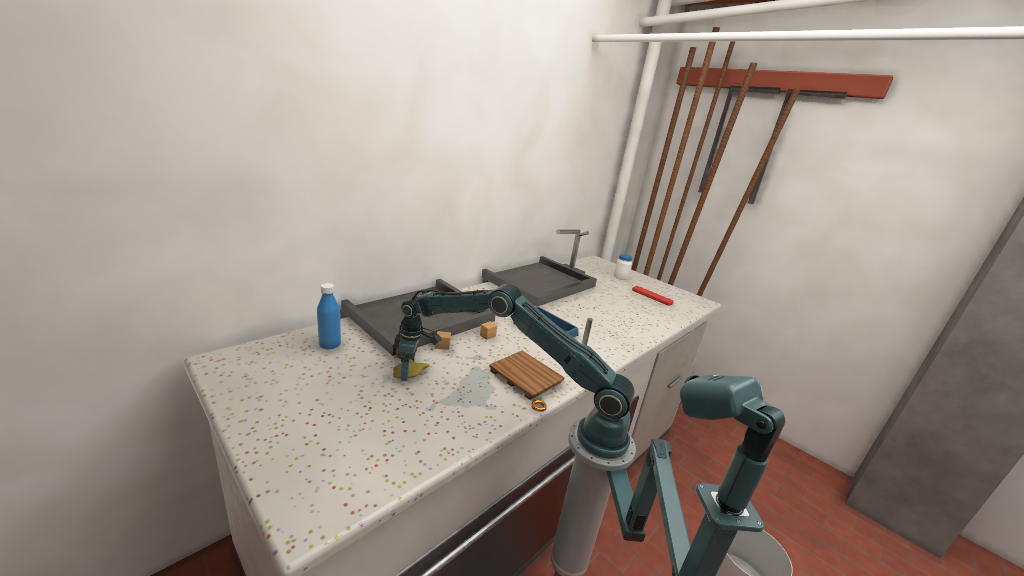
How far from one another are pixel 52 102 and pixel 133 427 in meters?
0.93

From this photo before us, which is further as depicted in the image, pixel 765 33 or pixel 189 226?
pixel 765 33

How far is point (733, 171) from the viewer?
253.6 cm

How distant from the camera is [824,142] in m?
2.21

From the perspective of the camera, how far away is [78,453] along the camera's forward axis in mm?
1217

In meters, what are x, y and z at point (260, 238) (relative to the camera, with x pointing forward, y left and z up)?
(1.349, 0.808, 0.159)

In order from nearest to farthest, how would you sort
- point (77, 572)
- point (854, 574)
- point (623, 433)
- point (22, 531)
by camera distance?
1. point (623, 433)
2. point (22, 531)
3. point (77, 572)
4. point (854, 574)

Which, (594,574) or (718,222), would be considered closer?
(594,574)

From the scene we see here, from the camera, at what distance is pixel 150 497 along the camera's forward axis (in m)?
1.40

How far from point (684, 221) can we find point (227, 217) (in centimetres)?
254.2

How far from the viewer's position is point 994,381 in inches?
68.79

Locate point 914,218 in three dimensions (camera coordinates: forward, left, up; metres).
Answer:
(2.022, -1.939, 0.335)

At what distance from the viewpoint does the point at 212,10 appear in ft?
3.52

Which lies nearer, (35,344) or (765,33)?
(35,344)

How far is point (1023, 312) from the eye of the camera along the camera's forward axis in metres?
1.66

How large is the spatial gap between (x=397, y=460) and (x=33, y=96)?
1.14m

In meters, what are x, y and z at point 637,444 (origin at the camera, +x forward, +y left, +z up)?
(2.147, -0.642, -0.801)

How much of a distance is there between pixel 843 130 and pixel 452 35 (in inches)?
78.93

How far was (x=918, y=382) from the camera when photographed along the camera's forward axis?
6.387 ft

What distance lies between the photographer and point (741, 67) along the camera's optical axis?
94.53 inches

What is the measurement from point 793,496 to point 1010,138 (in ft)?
6.21

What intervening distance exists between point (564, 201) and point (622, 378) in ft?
5.03

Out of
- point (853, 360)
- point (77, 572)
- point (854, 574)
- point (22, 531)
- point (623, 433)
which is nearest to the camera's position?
point (623, 433)
